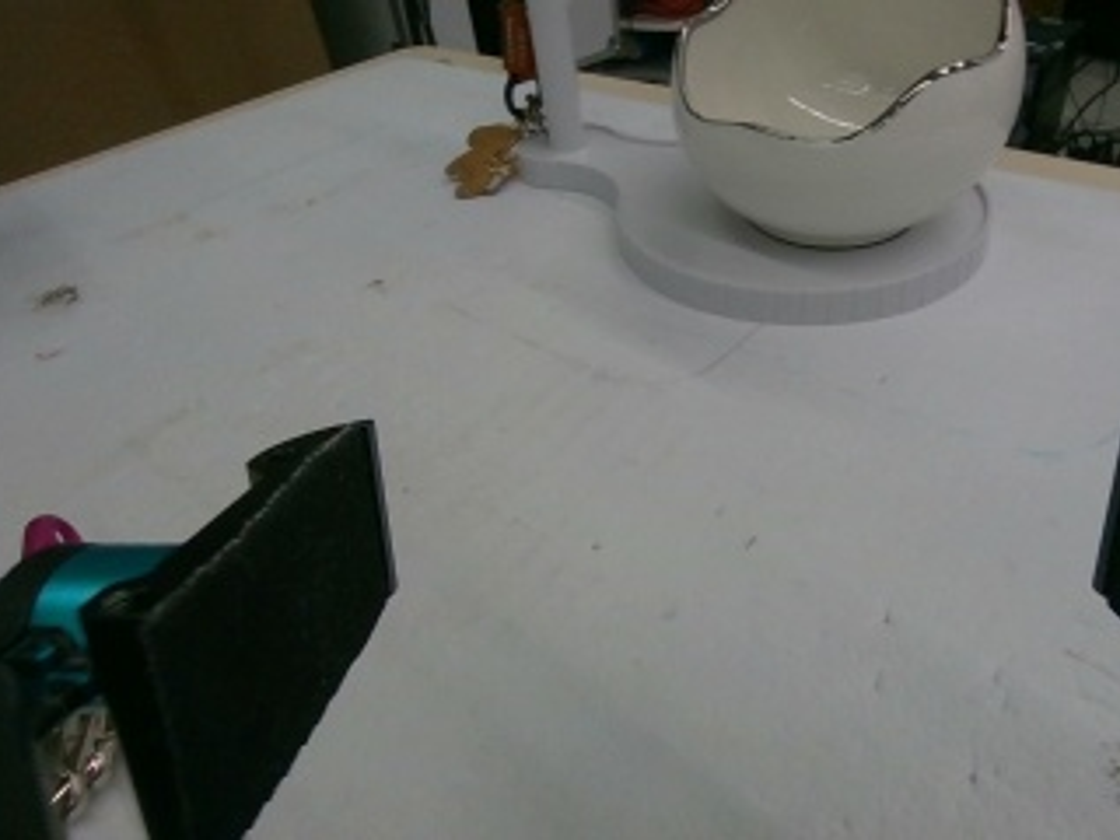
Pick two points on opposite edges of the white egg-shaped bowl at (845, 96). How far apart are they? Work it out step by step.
Physical span ≈ 12.6 cm
Edge pixels: (677, 124), (1013, 124)
Span in the image = 1013 − 677 = 336 px
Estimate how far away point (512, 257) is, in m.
0.356
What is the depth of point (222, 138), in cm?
50.7
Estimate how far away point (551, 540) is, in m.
0.224
